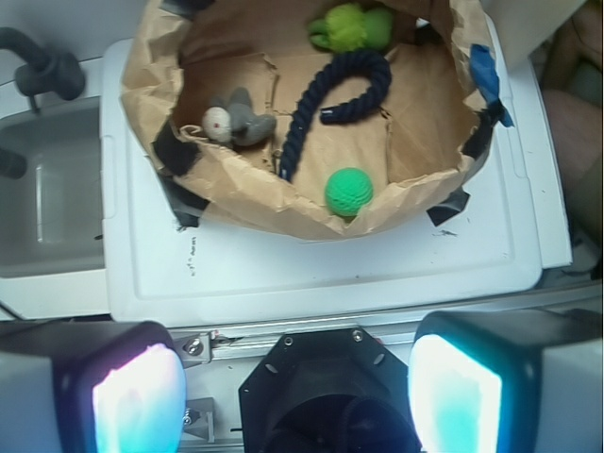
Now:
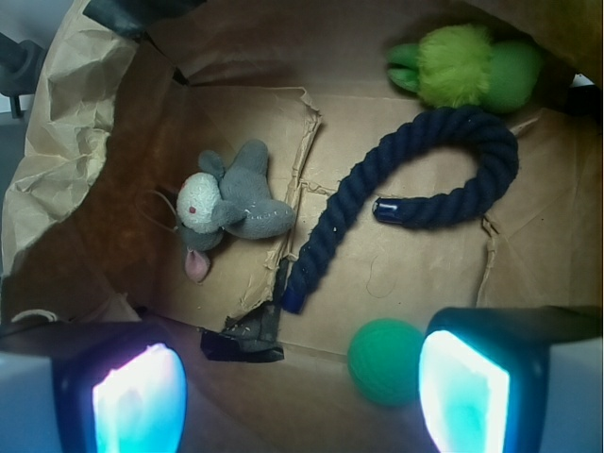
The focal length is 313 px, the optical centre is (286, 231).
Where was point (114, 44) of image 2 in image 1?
[179, 23]
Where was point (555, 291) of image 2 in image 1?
[431, 142]
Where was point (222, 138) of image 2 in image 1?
[214, 94]
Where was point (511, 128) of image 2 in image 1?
[384, 57]
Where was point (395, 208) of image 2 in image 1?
[331, 112]
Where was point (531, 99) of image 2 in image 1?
[391, 38]
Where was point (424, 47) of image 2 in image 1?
[327, 19]
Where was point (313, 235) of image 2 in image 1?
[288, 135]
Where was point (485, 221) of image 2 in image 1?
[382, 110]
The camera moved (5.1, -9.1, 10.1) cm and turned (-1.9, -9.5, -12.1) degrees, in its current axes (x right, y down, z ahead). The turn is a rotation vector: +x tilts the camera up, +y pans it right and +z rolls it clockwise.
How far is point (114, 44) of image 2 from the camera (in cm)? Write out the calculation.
In image 1: (179, 23)
Lens distortion: too large to triangulate
Depth ≈ 9.9 cm
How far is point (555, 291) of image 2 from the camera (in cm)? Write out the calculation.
In image 1: (431, 142)
Lens distortion: too large to triangulate
Depth ≈ 15.8 cm
